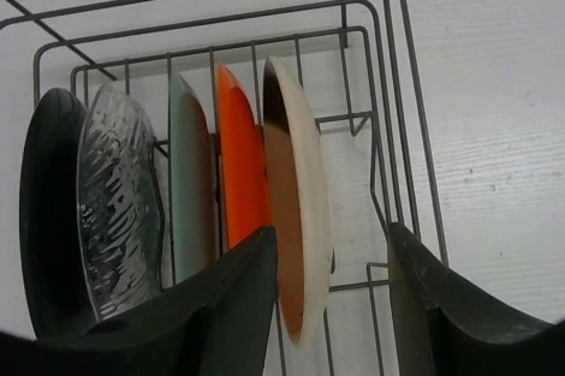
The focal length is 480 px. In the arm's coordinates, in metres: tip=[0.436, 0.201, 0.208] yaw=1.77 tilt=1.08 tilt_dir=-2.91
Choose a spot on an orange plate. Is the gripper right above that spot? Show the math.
Orange plate: at (245, 188)
Going straight down, the gripper lands at: (361, 253)
Error right in the picture: about -0.040 m
Error up in the picture: about 0.022 m
Picture right, in the arm's axes = (cos(yaw), sin(yaw)) = (cos(1.77), sin(1.77)) = (-0.198, 0.980)
Picture up, in the arm's axes = (-sin(yaw), cos(yaw)) = (-0.980, -0.198)
Move = error right * picture right + error up * picture up = -0.040 * (-0.198, 0.980) + 0.022 * (-0.980, -0.198) = (-0.014, -0.044) m
Goal = tip + move = (0.436, 0.201) + (-0.014, -0.044) = (0.422, 0.157) m
Length of the move = sqrt((-0.014)^2 + (-0.044)^2) = 0.046 m
Lined up (within 0.02 m)? 0.046 >= 0.02, so no
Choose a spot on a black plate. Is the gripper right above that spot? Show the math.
Black plate: at (51, 258)
Going straight down, the gripper lands at: (361, 253)
Error right in the picture: about -0.124 m
Error up in the picture: about -0.006 m
Picture right, in the arm's axes = (cos(yaw), sin(yaw)) = (cos(1.77), sin(1.77)) = (-0.198, 0.980)
Picture up, in the arm's axes = (-sin(yaw), cos(yaw)) = (-0.980, -0.198)
Move = error right * picture right + error up * picture up = -0.124 * (-0.198, 0.980) + (-0.006) * (-0.980, -0.198) = (0.030, -0.120) m
Goal = tip + move = (0.436, 0.201) + (0.030, -0.120) = (0.466, 0.081) m
Length of the move = sqrt(0.030^2 + (-0.120)^2) = 0.124 m
Lined up (within 0.02 m)? 0.124 >= 0.02, so no
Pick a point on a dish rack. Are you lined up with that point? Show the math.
Dish rack: at (363, 40)
Going straight down, the gripper lands at: (361, 253)
Error right in the picture: about 0.005 m
Error up in the picture: about 0.151 m
Picture right, in the arm's axes = (cos(yaw), sin(yaw)) = (cos(1.77), sin(1.77)) = (-0.198, 0.980)
Picture up, in the arm's axes = (-sin(yaw), cos(yaw)) = (-0.980, -0.198)
Move = error right * picture right + error up * picture up = 0.005 * (-0.198, 0.980) + 0.151 * (-0.980, -0.198) = (-0.149, -0.025) m
Goal = tip + move = (0.436, 0.201) + (-0.149, -0.025) = (0.287, 0.176) m
Length of the move = sqrt((-0.149)^2 + (-0.025)^2) = 0.151 m
Lined up (within 0.02 m)? 0.151 >= 0.02, so no
